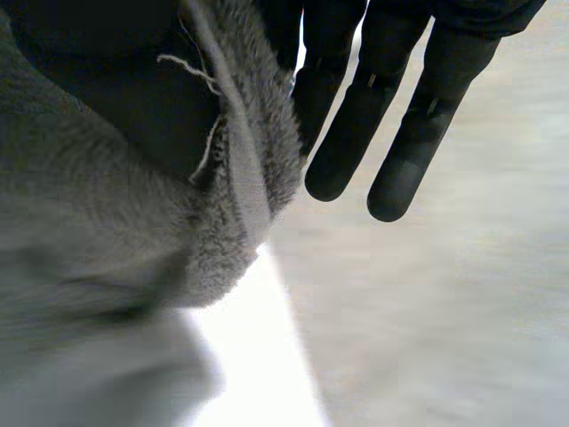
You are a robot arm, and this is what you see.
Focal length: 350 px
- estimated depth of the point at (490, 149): 52 centimeters
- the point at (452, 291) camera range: 46 centimeters
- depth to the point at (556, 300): 41 centimeters
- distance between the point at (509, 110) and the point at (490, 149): 8 centimeters
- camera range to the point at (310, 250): 57 centimeters
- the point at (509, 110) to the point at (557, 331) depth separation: 14 centimeters
